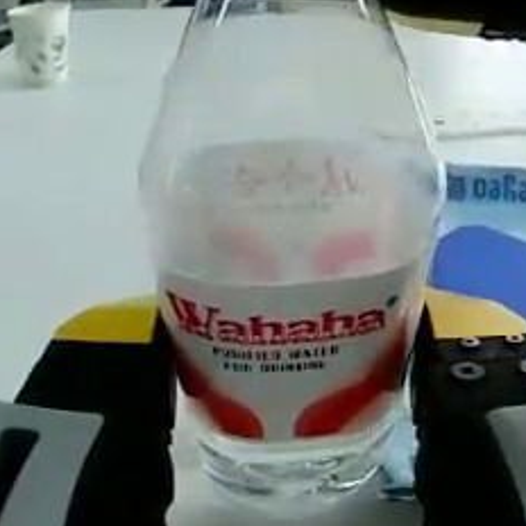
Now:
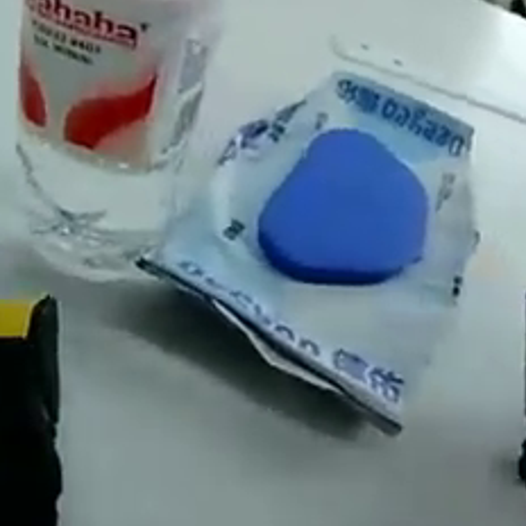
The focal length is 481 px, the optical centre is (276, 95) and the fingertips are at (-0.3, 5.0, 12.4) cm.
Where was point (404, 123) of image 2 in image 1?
[499, 195]
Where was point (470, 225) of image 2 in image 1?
out of view
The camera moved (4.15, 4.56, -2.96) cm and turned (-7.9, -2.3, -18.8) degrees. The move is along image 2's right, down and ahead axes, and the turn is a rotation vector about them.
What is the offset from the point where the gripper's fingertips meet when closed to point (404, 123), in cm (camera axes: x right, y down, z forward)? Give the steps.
In image 1: (499, 195)
Lens distortion: too large to triangulate
Depth by eye: about 29.4 cm
Right of the camera: about 8.1 cm
Down from the camera: about 1.8 cm
Offset = (right, down, depth) - fingertips = (8.1, 1.8, 29.4) - (-0.3, 5.0, 12.4) = (8.4, -3.2, 17.0) cm
Between the fingers? no
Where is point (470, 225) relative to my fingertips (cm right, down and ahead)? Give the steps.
In image 1: out of view, so can't triangulate
Depth by eye: about 22.7 cm
Right of the camera: about 10.0 cm
Down from the camera: about 6.7 cm
Offset = (right, down, depth) - fingertips = (10.0, 6.7, 22.7) - (-0.3, 5.0, 12.4) = (10.3, 1.7, 10.3) cm
Between the fingers? no
